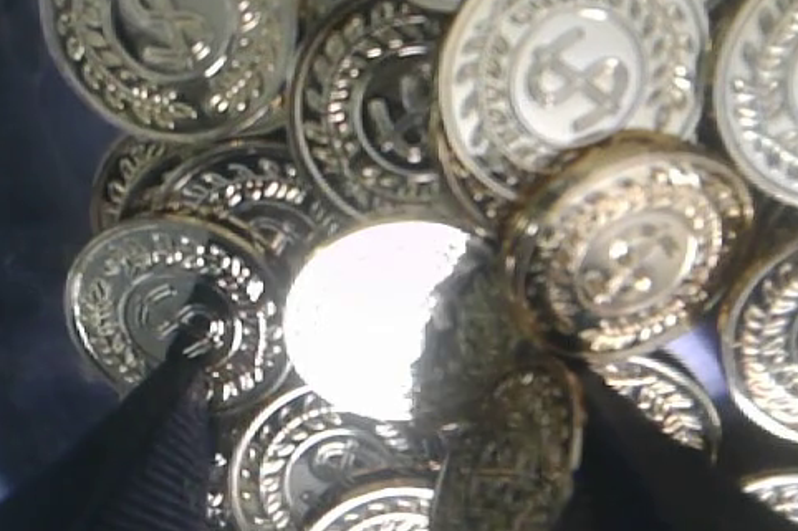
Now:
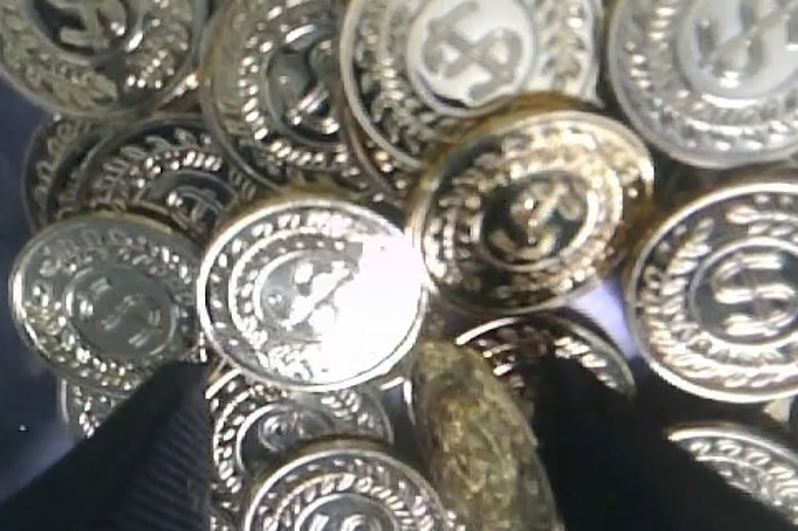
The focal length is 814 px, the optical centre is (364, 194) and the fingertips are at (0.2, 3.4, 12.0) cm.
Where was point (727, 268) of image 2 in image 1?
out of view
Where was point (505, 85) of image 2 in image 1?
[609, 116]
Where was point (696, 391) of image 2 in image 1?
[791, 436]
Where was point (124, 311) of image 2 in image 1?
[183, 320]
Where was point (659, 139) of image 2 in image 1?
[763, 180]
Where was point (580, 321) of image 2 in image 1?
[667, 362]
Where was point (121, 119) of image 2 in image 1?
[201, 142]
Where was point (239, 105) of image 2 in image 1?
[327, 131]
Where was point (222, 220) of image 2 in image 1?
[302, 248]
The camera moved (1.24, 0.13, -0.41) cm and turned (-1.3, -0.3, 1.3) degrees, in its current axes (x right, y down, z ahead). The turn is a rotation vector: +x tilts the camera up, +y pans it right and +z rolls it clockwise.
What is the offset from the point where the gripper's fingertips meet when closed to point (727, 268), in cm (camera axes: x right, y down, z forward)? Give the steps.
Same point in image 1: out of view, so can't triangulate
Estimated depth ≈ 11.1 cm
Right of the camera = (x - centre x) × depth / focal length = (727 - 364) × 11.1 / 814 = 4.9 cm
Down from the camera = (y - centre y) × depth / focal length = (268 - 194) × 11.1 / 814 = 1.0 cm
From the fingertips = (right, down, depth) - fingertips = (4.9, 1.0, 11.1) - (0.2, 3.4, 12.0) = (4.7, -2.4, -0.9) cm
Between the fingers? no
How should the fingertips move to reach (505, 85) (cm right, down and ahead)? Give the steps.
Same point in image 1: (609, 116)
Lens distortion: small
With the camera's turn undone = (609, 116) rotated by (1.3, 0.3, -1.3) degrees = (612, 92)
Shift in x = 612 - 505 = 107 px
Pixels from centre = 612 - 364 = 248 px
Depth = (focal length × move right - pixels from centre × move ahead) / shift = (814 × 1.24 - 248 × (-0.41)) / 107 = (1009.36 - (-101.68)) / 107 = 1111.04 / 107 = 10.4 cm
Right of the camera = (x - centre x) × depth / focal length = (505 - 364) × 10.4 / 814 = 1.8 cm
Down from the camera = (y - centre y) × depth / focal length = (85 - 194) × 10.4 / 814 = -1.4 cm
From the fingertips = (right, down, depth) - fingertips = (1.8, -1.4, 10.4) - (0.2, 3.4, 12.0) = (1.6, -4.8, -1.6) cm
Between the fingers? no
